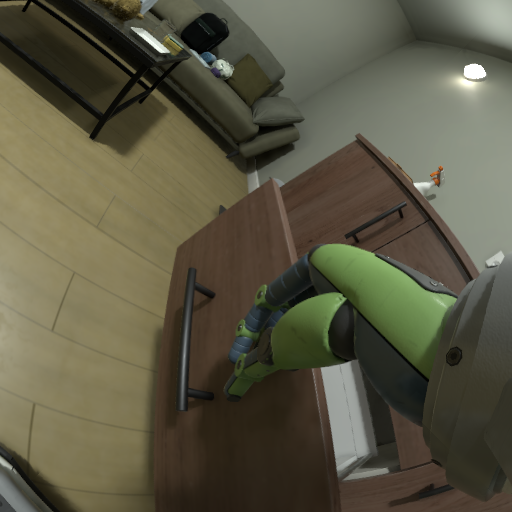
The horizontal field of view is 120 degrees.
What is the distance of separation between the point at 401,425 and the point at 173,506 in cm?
37.0

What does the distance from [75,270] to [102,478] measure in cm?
53.0

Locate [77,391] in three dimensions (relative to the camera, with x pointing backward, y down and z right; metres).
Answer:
(-0.386, 0.307, -0.404)

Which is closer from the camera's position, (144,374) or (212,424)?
(212,424)

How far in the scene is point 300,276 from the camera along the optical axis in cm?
13.7

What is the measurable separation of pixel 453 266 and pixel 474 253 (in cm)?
50.0

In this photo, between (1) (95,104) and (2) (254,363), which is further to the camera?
(1) (95,104)

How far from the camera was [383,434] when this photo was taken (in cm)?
55.2

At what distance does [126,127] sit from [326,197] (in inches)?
39.34

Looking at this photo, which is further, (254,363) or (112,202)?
(112,202)

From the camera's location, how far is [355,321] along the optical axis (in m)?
0.07

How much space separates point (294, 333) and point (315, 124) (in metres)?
2.18

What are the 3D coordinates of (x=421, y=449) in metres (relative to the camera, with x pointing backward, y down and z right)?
(-0.245, 0.322, 0.275)

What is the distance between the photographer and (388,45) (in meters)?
1.74

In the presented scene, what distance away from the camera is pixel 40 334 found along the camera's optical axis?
1.234 ft

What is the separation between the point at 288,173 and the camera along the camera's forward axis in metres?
1.71

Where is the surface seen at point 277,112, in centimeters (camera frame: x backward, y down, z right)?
(-163.3, -109.5, 16.4)

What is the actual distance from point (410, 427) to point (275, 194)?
449mm

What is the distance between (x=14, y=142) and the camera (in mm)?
435

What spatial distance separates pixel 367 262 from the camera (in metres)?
0.08

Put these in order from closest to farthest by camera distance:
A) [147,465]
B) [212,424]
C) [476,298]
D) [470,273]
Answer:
[476,298]
[212,424]
[470,273]
[147,465]

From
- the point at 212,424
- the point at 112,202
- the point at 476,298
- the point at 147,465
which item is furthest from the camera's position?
the point at 112,202

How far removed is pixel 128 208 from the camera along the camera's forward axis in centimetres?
79.2
